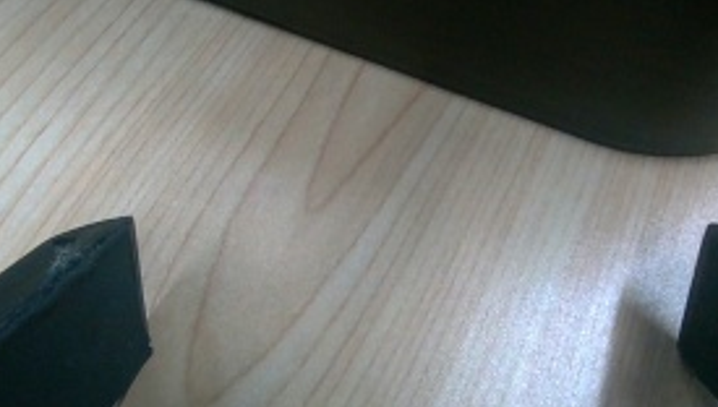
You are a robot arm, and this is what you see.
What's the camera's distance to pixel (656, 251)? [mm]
102 millimeters
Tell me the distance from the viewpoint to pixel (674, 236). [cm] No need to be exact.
10 centimeters
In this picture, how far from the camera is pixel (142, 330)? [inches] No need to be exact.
3 inches
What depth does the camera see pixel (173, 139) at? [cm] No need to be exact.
11 centimeters
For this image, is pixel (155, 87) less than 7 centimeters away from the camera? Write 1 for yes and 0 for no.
0
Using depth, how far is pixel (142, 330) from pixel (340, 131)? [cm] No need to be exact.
5 centimeters
